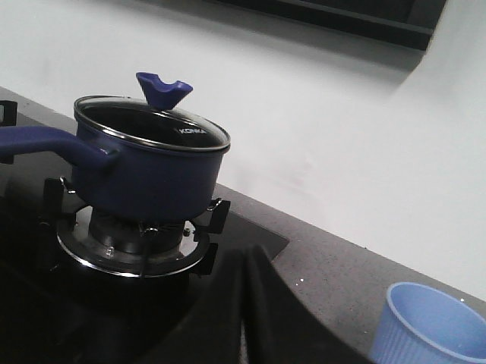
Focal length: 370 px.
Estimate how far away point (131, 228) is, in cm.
39.9
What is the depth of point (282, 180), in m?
0.66
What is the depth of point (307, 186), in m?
0.64
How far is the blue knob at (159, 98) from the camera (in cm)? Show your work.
Physical size ≈ 3.0 cm
Endpoints: (157, 109), (164, 82)
Size in the image = √((164 − 157)² + (109 − 82)²) = 28 px
Distance = focal length × physical size / size in the image = 370 × 3.0 / 28 = 39.6 cm
